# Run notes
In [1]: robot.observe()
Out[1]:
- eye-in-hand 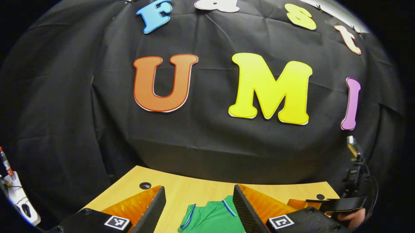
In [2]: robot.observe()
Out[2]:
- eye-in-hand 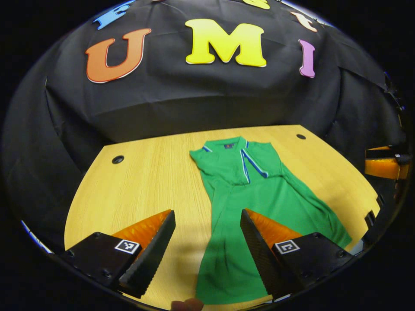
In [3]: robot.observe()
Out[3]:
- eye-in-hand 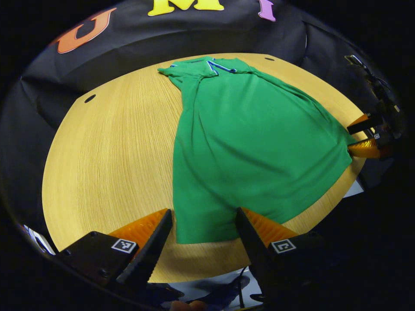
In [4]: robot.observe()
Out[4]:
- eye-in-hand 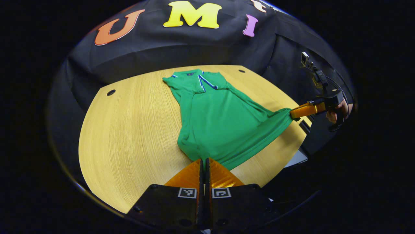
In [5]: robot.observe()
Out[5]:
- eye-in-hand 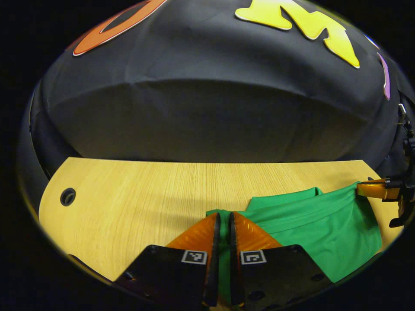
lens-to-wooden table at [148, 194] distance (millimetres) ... 198
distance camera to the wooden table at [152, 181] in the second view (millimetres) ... 362
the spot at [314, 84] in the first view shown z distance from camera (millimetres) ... 467
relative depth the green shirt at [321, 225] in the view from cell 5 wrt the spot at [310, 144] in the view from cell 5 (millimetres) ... -114
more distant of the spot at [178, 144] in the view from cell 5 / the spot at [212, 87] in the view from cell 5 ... spot at [178, 144] in the view from cell 5
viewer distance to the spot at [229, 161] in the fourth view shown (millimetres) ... 189
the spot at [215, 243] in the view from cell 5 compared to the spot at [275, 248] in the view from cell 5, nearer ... spot at [275, 248] in the view from cell 5
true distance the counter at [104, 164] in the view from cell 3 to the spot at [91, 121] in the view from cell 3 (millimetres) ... 193
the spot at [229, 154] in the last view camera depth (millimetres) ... 260
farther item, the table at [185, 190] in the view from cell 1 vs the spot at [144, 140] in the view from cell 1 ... spot at [144, 140] in the view from cell 1
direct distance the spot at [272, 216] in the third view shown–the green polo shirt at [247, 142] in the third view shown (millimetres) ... 110
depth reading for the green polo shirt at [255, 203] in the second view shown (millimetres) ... 282
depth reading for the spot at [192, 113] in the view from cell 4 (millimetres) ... 299
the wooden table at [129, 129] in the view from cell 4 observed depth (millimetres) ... 234
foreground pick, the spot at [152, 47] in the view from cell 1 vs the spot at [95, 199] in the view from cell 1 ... spot at [95, 199] in the view from cell 1
